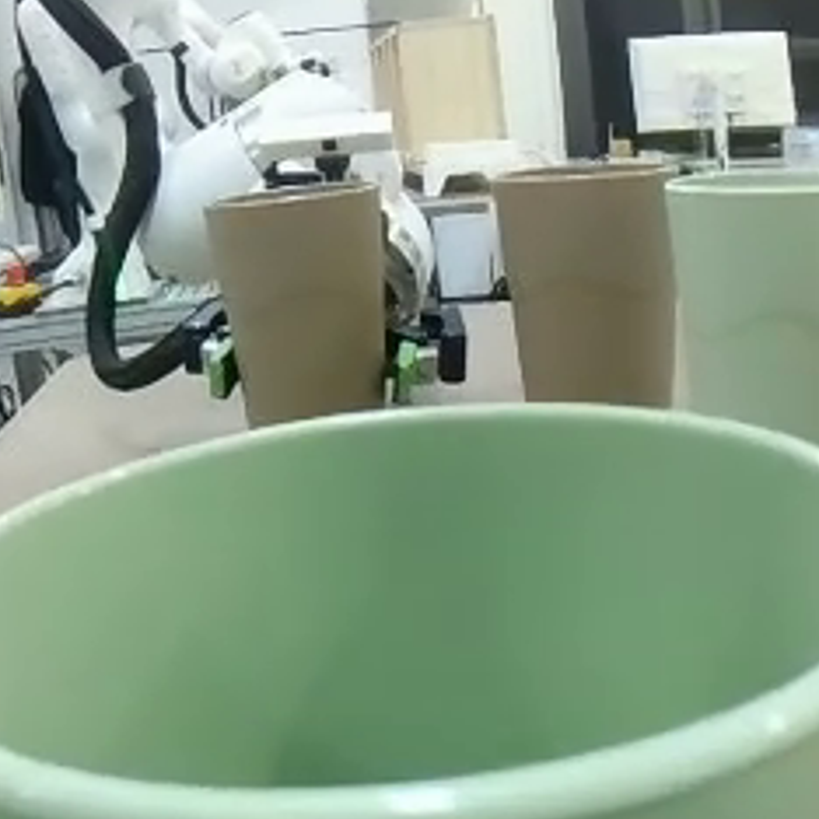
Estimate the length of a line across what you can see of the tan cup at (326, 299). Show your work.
True span ≈ 7.6 cm
Edge pixels: (227, 314), (383, 291)
Apparent span = √((383 - 227)² + (314 - 291)²) = 158 px
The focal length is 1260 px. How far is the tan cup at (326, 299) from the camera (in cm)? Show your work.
Distance = focal length × true span / apparent span = 1260 × 7.6 / 158 = 60.6 cm
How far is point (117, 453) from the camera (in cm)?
81.1
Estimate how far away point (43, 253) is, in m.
3.196
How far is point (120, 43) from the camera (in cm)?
79.4
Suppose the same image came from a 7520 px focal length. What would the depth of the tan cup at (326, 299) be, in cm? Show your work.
Distance = focal length × true span / apparent span = 7520 × 7.6 / 158 = 361.7 cm
